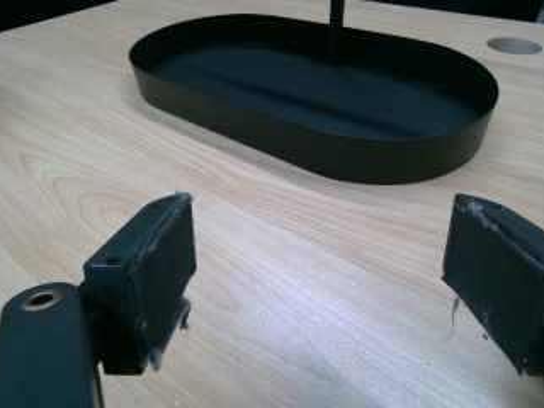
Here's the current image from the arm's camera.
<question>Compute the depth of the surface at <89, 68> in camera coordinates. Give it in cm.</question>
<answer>Depth: 37.3 centimetres.</answer>
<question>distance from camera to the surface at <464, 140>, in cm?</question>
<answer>Somewhere near 20.0 centimetres.</answer>
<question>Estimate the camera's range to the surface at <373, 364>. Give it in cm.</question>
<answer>Approximately 13.3 centimetres.</answer>
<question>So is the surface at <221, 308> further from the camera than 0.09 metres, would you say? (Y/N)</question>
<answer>Y</answer>
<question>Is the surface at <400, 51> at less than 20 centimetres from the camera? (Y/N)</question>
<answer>N</answer>
